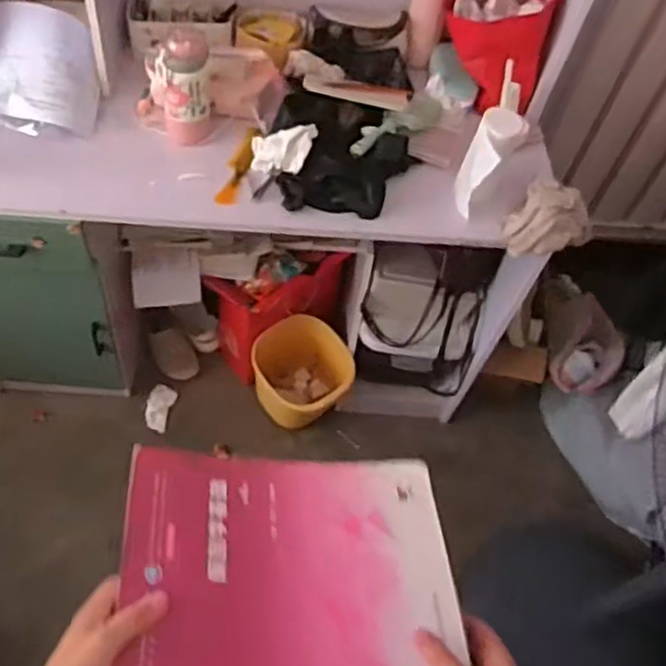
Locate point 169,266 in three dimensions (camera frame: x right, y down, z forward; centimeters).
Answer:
(-35.2, -14.3, 142.5)

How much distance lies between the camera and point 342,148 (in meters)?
1.15

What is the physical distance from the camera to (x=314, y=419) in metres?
1.64

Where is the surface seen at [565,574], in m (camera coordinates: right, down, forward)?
(0.501, 0.525, 1.580)

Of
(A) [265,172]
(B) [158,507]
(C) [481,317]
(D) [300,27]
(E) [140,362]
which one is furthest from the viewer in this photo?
(E) [140,362]

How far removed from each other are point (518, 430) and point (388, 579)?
1.14 meters

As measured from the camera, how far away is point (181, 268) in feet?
4.69

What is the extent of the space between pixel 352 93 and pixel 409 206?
0.25 meters

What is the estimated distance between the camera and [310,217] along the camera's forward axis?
114.2 centimetres

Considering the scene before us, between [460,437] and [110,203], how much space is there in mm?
998

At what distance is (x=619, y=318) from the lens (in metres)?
1.52

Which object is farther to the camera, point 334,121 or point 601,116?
point 601,116

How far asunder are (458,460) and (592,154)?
0.76m

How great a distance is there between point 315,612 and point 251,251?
3.170ft

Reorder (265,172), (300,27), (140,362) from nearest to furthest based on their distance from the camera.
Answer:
1. (265,172)
2. (300,27)
3. (140,362)

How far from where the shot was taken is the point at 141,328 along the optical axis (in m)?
1.70

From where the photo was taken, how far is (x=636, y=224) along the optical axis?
5.636 ft

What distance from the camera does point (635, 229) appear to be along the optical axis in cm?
172.6

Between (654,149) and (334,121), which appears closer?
(334,121)

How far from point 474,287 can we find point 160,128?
27.29 inches

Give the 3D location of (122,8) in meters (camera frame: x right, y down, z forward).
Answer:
(-0.402, -0.620, 1.231)

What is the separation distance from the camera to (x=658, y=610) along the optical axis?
1.40 meters

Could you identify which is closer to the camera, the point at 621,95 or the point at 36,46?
the point at 36,46
